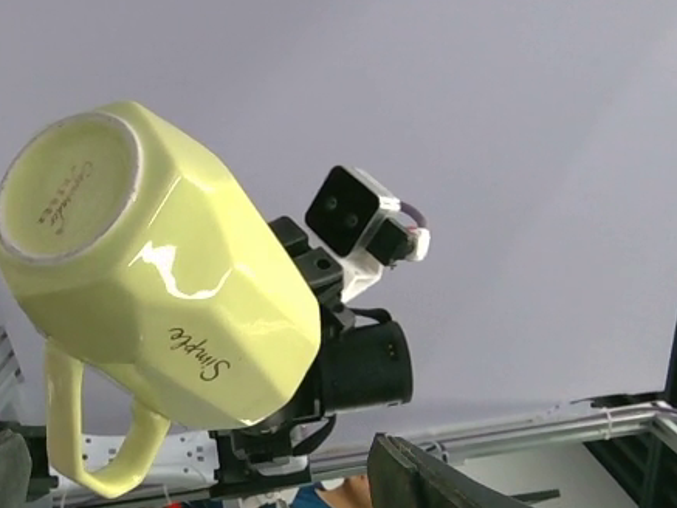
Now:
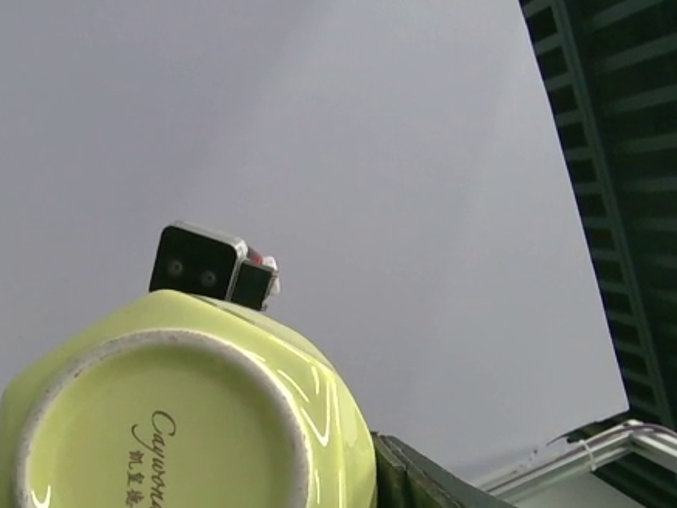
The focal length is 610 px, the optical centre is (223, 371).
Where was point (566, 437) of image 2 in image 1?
[591, 401]
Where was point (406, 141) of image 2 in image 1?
[551, 43]
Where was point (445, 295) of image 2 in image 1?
[529, 227]
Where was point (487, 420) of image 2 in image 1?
[522, 365]
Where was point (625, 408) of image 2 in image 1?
[660, 388]
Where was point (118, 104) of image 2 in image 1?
out of view
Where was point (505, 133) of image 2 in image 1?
[664, 62]
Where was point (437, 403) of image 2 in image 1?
[480, 336]
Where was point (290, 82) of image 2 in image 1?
out of view
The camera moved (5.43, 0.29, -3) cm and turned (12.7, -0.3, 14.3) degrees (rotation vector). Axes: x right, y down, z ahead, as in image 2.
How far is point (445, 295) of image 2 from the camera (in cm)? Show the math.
Match in image 1: (529, 227)
Lens distortion: small
Corrected for the turn = (529, 227) rotated by (-12.7, 0.3, -14.3) degrees = (494, 295)
Parallax in x = 494 - 445 = 49 px
Pixels from centre = 494 - 223 = 271 px
Depth = (focal length * move right - pixels from centre * move ahead) / parallax = (610 * 5.43 - 271 * (-3)) / 49 = (3312.3 - (-813)) / 49 = 4125.3 / 49 = 84.2 cm
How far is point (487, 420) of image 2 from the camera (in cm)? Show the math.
Match in image 1: (522, 365)
Lens distortion: small
Corrected for the turn = (522, 365) rotated by (-12.7, 0.3, -14.3) degrees = (535, 425)
Parallax in x = 535 - 487 = 48 px
Pixels from centre = 535 - 223 = 312 px
Depth = (focal length * move right - pixels from centre * move ahead) / parallax = (610 * 5.43 - 312 * (-3)) / 48 = (3312.3 - (-936)) / 48 = 4248.3 / 48 = 88.5 cm
